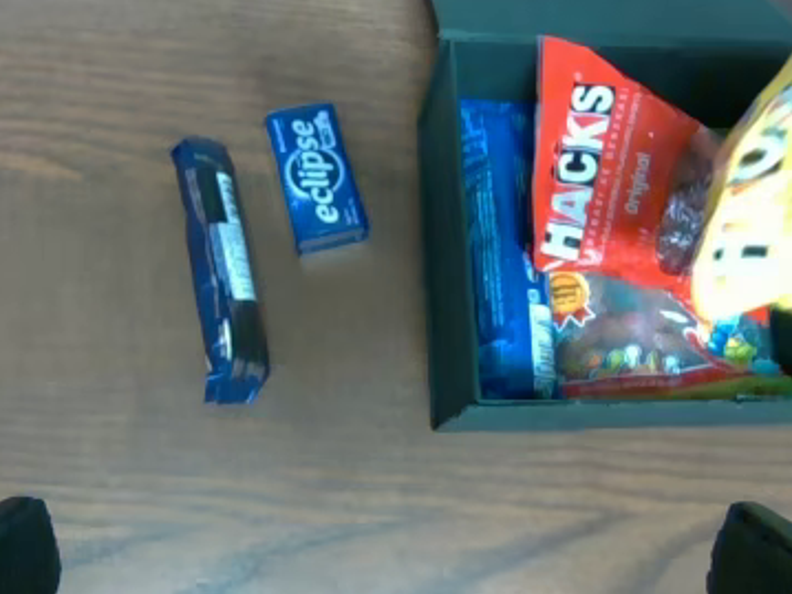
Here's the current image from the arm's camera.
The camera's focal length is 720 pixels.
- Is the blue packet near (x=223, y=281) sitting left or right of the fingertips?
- Left.
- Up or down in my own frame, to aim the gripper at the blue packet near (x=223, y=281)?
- Down.
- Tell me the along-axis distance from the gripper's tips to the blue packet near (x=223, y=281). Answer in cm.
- 24.1 cm.
